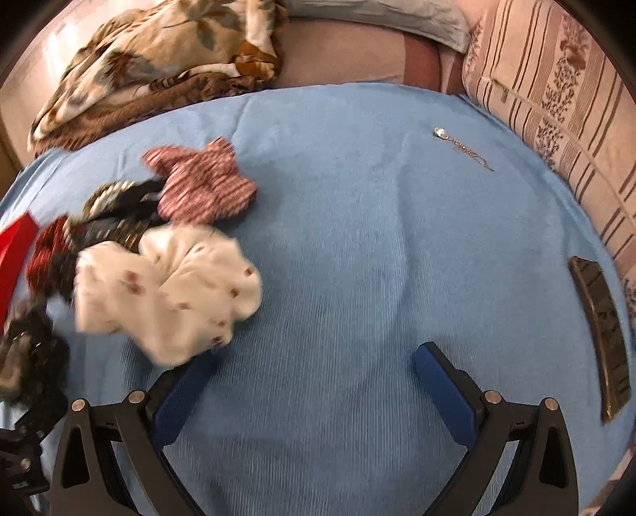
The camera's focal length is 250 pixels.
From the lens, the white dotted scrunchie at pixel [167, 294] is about 8.4 centimeters away.
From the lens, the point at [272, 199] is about 16.5 centimeters away.
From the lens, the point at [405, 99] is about 30.1 centimeters away.
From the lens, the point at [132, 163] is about 21.5 centimeters away.
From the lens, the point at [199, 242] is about 11.0 centimeters away.
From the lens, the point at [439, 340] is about 10.9 centimeters away.
